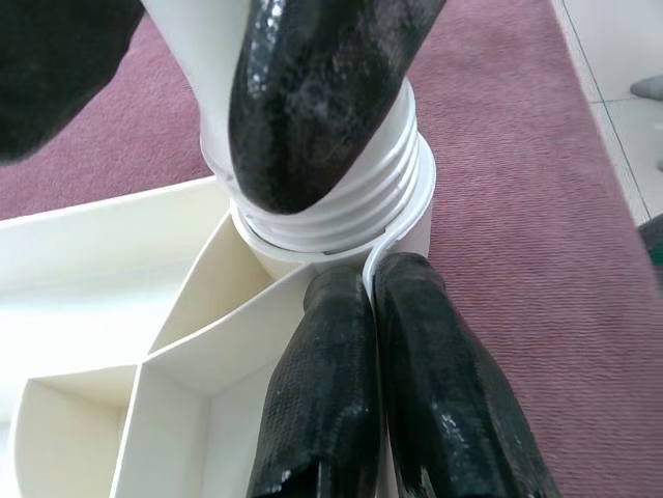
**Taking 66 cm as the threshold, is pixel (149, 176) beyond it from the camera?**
Nope

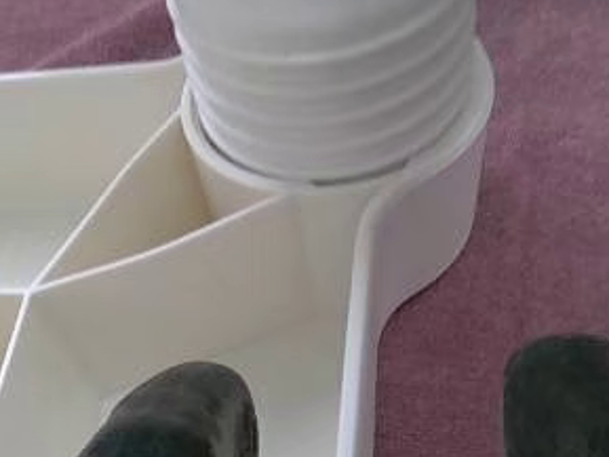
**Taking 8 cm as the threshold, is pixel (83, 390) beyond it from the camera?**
Yep

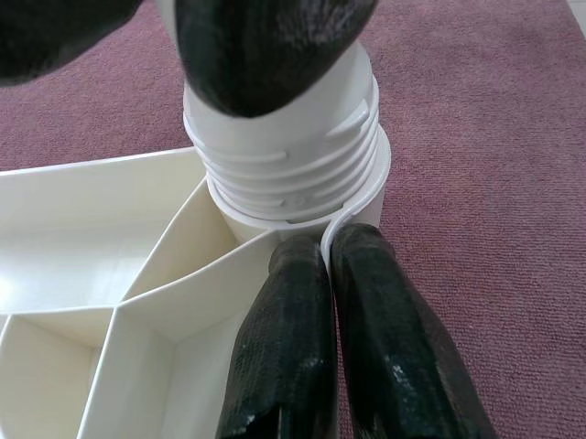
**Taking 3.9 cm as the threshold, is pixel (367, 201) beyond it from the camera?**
Yep

